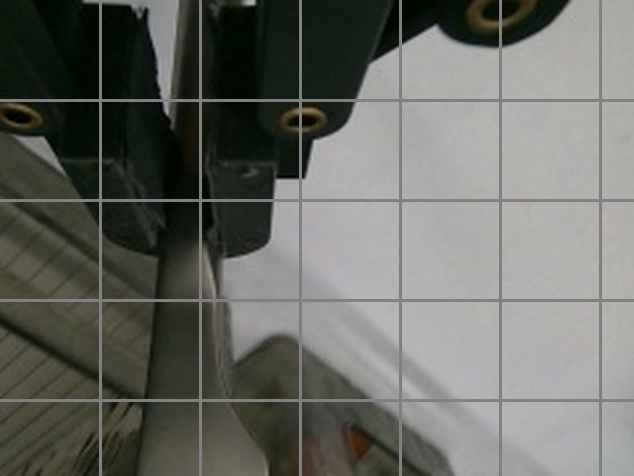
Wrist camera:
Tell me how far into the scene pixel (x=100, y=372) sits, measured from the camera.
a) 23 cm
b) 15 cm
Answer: b
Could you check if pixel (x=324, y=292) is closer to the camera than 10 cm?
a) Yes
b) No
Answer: b
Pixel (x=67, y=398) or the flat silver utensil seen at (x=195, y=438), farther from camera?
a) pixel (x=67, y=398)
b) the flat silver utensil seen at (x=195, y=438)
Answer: a
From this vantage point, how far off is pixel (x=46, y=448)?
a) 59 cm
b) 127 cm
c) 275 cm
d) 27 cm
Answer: d
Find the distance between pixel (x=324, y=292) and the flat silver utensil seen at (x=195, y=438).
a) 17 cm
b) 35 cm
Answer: a
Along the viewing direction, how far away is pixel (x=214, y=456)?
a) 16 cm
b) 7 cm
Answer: b
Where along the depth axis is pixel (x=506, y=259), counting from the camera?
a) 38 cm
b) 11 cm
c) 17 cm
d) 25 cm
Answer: d
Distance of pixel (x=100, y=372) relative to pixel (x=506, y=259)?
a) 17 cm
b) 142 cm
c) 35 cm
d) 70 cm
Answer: a
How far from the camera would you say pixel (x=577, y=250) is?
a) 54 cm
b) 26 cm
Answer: b
